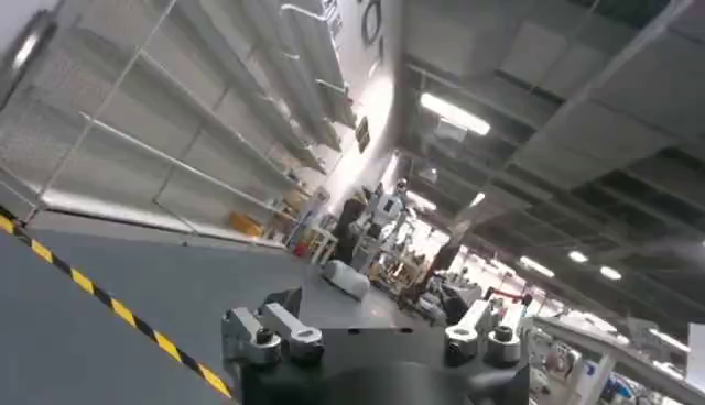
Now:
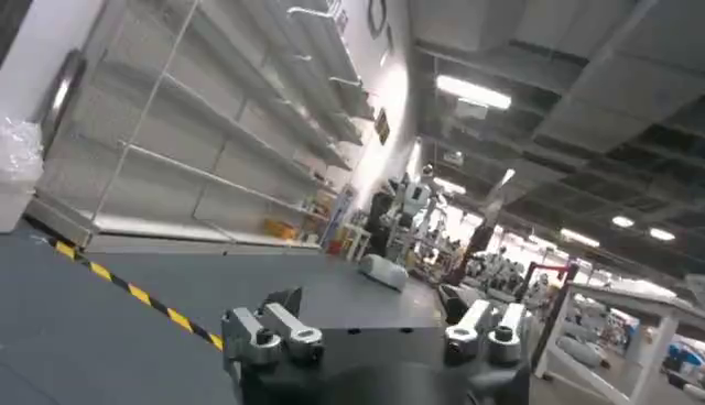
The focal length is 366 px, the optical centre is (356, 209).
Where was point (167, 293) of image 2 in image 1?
[114, 282]
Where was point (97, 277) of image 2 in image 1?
[37, 258]
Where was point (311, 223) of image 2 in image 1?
[278, 223]
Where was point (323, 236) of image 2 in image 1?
[289, 236]
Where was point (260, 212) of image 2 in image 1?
[227, 206]
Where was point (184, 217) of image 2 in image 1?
[145, 202]
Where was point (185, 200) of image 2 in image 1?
[148, 185]
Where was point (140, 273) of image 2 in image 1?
[86, 257]
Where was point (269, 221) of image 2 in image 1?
[235, 216]
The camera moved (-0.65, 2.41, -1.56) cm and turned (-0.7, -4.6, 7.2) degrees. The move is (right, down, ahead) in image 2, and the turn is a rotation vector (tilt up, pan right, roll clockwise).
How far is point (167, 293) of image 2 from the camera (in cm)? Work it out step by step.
In image 1: (114, 282)
Lens distortion: small
Corrected for the turn = (114, 282) rotated by (0.7, 4.6, -7.2) degrees = (165, 301)
Shift in y = 301 - 293 = 8 px, too small to triangulate
Depth by eye ≈ 131.7 cm
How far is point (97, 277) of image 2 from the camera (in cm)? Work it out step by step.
In image 1: (37, 258)
Lens distortion: small
Corrected for the turn = (37, 258) rotated by (0.7, 4.6, -7.2) degrees = (94, 286)
Shift in y = 286 - 277 = 9 px, too small to triangulate
Depth by eye ≈ 118.5 cm
